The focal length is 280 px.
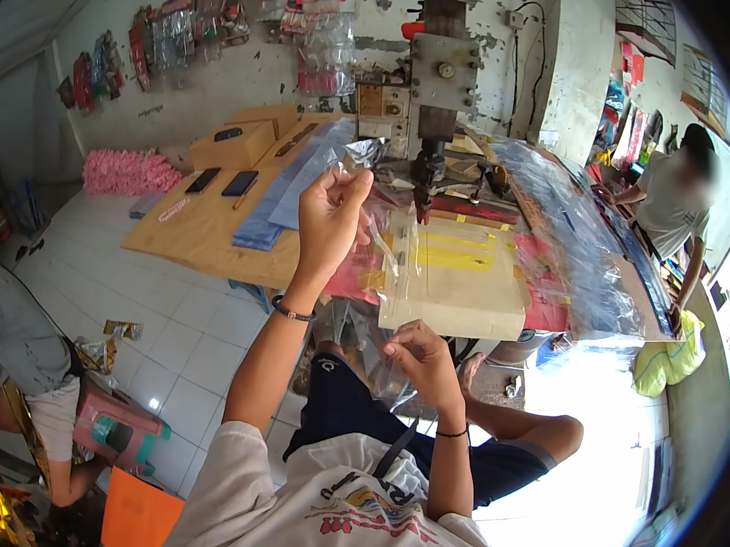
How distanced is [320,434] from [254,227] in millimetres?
499

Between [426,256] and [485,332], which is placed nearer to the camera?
[485,332]

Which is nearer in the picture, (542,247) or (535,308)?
(535,308)

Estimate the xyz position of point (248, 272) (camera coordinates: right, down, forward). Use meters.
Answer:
(-0.244, -0.001, 0.556)

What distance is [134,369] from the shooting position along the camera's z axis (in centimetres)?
110.4

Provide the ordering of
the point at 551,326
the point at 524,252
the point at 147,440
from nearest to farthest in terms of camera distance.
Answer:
the point at 551,326 < the point at 524,252 < the point at 147,440

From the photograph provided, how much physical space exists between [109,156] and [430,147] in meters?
3.577

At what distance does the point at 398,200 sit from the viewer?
30.3cm

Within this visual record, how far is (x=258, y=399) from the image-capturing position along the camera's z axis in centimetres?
31.0

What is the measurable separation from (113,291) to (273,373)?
191.7 centimetres

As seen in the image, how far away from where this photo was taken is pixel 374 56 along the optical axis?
1364 millimetres

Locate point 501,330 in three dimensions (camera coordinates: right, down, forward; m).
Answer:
(0.278, 0.114, 0.511)

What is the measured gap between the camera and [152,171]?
2109 mm

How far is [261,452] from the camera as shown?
272 mm

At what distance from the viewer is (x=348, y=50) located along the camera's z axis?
132.4 centimetres

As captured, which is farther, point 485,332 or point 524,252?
point 524,252

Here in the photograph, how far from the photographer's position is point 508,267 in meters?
0.603

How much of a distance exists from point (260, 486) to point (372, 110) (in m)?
0.840

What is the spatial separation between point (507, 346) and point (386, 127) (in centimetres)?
98.2

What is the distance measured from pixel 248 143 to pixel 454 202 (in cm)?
68.2

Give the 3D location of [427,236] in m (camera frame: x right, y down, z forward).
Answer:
(0.149, -0.086, 0.653)

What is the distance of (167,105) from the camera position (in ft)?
5.584

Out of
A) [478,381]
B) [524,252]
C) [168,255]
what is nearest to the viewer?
[168,255]
